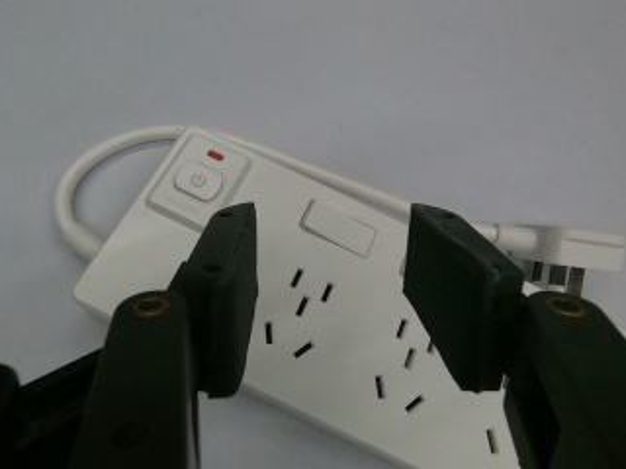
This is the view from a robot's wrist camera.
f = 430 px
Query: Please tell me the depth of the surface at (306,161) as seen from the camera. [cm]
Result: 19.9 cm
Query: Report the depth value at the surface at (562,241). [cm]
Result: 17.8 cm
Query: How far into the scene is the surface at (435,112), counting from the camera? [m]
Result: 0.237 m
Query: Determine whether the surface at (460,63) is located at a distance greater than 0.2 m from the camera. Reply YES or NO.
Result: YES
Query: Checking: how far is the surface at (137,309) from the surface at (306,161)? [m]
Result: 0.138 m
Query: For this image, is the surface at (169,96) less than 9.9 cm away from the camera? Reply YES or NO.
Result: NO
